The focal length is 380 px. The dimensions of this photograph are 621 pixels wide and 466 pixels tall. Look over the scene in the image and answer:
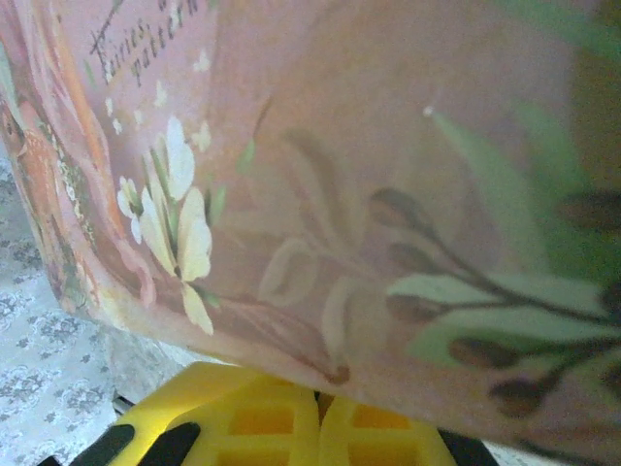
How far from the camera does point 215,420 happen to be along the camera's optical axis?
0.212 ft

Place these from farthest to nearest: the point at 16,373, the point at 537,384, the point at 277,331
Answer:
1. the point at 16,373
2. the point at 277,331
3. the point at 537,384

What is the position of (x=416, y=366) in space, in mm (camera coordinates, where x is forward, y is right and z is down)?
(61, 17, 21)

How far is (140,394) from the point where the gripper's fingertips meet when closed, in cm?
46.0

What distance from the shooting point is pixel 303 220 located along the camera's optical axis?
6.7 centimetres

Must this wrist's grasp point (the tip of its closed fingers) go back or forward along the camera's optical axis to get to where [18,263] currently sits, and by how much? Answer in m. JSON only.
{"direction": "forward", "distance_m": 0.450}

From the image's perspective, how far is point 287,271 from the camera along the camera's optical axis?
0.236ft

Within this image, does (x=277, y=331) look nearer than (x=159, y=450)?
No

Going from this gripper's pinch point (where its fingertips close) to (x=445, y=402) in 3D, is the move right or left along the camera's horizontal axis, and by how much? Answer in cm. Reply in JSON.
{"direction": "right", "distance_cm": 2.0}

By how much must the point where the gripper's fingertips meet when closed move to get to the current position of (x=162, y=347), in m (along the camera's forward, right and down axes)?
(0.255, -0.139, 0.070)

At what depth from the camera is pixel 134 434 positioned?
87mm

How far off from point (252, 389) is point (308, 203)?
0.128ft

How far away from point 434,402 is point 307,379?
0.026 m

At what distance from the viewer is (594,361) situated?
0.047 metres

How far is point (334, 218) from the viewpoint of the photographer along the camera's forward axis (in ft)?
0.208

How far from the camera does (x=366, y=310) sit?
0.209 feet

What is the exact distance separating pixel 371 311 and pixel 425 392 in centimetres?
1.6

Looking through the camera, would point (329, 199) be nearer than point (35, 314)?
Yes

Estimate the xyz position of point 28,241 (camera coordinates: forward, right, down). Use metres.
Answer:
(0.554, -0.419, 0.012)

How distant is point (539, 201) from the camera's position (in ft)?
0.156

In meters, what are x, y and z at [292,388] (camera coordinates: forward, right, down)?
(0.075, -0.004, 0.031)

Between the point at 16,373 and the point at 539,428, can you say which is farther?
the point at 16,373

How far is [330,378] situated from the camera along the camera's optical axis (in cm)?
7.1

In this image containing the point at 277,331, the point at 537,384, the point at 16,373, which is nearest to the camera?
the point at 537,384

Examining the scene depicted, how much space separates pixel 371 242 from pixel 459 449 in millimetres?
33

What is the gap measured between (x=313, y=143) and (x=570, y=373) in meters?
0.049

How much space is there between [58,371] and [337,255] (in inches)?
25.80
